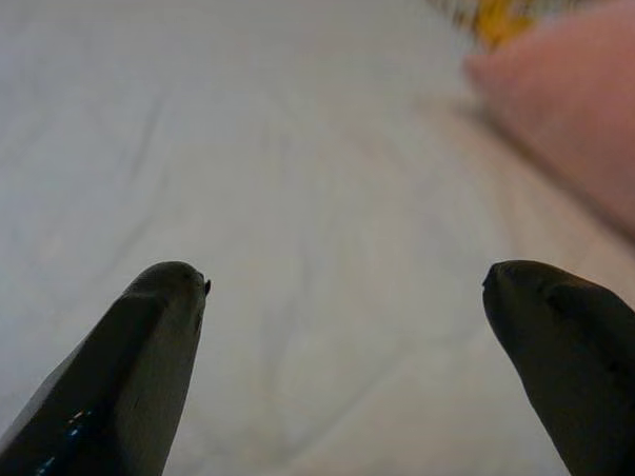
Camera-wise, point x=578, y=360 or point x=439, y=340, which is closer?
Answer:
Point x=578, y=360.
Camera-wise, point x=429, y=303 or point x=313, y=144, which is closer?
Answer:
Point x=429, y=303.
Camera-wise, point x=464, y=121 or point x=500, y=459, which is closer?
Answer:
Point x=500, y=459.
